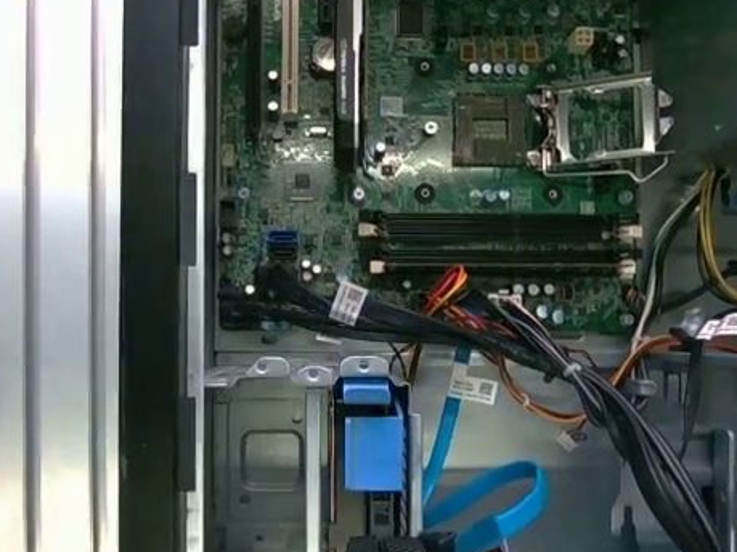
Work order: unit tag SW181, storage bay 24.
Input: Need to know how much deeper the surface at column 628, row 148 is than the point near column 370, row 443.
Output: 15.8 centimetres
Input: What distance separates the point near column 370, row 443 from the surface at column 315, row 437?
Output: 2.0 centimetres
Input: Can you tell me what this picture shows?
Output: It shows the inside of an open desktop computer case, with a green circuit board, bundles of cables and some blue parts near the bottom.
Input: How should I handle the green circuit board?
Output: Power off, ground yourself, hold the edges.
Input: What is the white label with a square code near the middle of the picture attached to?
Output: It is on the bundle of black cables.
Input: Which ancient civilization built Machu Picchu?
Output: The Inca built Machu Picchu.
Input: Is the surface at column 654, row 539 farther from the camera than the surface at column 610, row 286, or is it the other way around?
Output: the surface at column 610, row 286
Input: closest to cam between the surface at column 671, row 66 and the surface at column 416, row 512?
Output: the surface at column 416, row 512
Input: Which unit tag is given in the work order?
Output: The unit tag is SW181.
